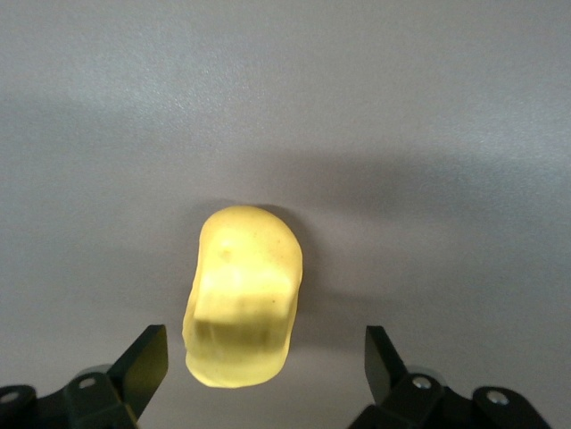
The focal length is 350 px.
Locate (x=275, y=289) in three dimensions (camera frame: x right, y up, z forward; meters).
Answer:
(-0.006, -0.032, 0.156)

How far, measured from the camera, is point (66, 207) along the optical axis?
0.193 metres

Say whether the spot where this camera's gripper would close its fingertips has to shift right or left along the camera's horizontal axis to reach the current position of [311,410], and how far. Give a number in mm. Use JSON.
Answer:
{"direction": "right", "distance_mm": 25}

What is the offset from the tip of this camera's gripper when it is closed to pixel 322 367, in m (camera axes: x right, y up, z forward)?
(0.031, -0.026, 0.038)

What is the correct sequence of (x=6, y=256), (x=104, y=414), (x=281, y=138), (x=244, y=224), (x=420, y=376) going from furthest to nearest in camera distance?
(x=6, y=256), (x=281, y=138), (x=244, y=224), (x=420, y=376), (x=104, y=414)

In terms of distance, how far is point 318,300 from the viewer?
0.637 feet

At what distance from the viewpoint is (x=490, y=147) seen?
0.170 m

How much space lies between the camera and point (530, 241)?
0.178 meters

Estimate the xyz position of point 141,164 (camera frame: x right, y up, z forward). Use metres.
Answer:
(-0.079, 0.029, 0.184)

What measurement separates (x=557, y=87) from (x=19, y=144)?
276 mm

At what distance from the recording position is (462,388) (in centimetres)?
20.0

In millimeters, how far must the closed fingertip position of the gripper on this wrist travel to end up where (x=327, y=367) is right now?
57

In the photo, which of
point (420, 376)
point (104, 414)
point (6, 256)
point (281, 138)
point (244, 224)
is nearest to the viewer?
point (104, 414)

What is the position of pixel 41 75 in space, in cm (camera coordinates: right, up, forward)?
(-12.8, 7.4, 17.8)

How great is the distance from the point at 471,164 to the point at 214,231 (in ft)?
0.428

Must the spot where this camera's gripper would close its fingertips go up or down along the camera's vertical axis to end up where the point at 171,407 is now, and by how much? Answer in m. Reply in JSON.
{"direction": "down", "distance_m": 0.056}

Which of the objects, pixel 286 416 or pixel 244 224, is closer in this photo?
pixel 244 224

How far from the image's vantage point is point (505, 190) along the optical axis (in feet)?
0.571

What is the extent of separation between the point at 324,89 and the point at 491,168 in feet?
0.303

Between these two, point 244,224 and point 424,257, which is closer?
point 244,224

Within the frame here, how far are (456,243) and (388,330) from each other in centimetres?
6.1

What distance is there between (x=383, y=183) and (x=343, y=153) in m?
0.026

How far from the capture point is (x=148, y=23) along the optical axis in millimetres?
169

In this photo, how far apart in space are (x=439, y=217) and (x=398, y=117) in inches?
2.20

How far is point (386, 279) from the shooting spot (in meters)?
0.188

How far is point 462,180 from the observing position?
175 millimetres

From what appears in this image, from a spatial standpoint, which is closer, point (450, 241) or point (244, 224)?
point (244, 224)
